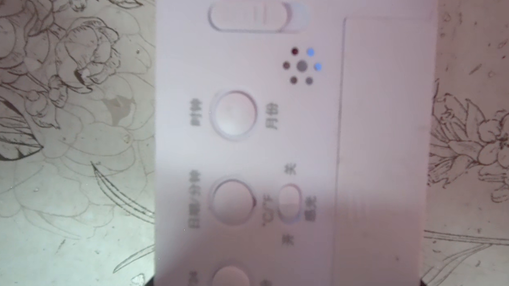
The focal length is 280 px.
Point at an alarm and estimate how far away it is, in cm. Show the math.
Location: (256, 151)
Endpoints: (155, 155), (428, 157)
Span in pixels = √((428 - 155)² + (157 - 155)²) = 273 px
Physical span ≈ 7.4 cm
Distance from the camera = focal length × physical span / span in pixels = 280 × 7.4 / 273 = 7.6 cm
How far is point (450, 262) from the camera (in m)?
0.12
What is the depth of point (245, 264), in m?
0.08
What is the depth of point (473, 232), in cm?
12.1
